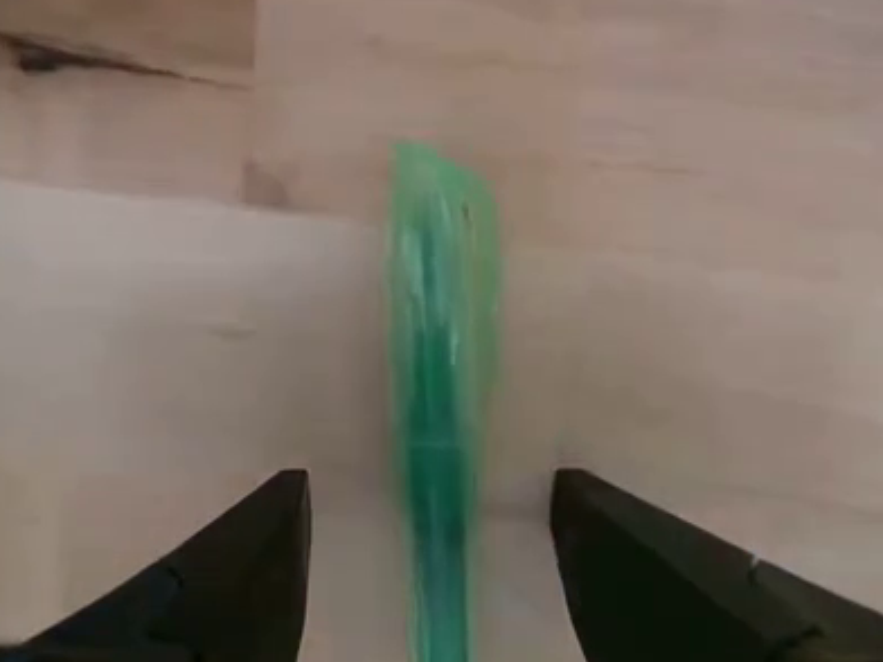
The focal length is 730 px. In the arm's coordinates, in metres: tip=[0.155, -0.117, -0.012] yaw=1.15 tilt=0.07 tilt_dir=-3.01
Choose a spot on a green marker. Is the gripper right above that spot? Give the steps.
Green marker: at (431, 419)
Spot straight below the gripper: (437, 495)
Gap right in the picture: about -0.001 m
Gap up in the picture: about 0.012 m
Picture right, in the arm's axes = (cos(yaw), sin(yaw)) = (cos(1.15), sin(1.15)) = (0.408, 0.913)
Picture up, in the arm's axes = (-sin(yaw), cos(yaw)) = (-0.913, 0.408)
Move = gap right * picture right + gap up * picture up = -0.001 * (0.408, 0.913) + 0.012 * (-0.913, 0.408) = (-0.011, 0.004) m
New position = tip + move = (0.155, -0.117) + (-0.011, 0.004) = (0.144, -0.113) m
Distance to move = sqrt((-0.011)^2 + 0.004^2) = 0.012 m
Lined up (within 0.02 m)? 0.012 < 0.02, so yes
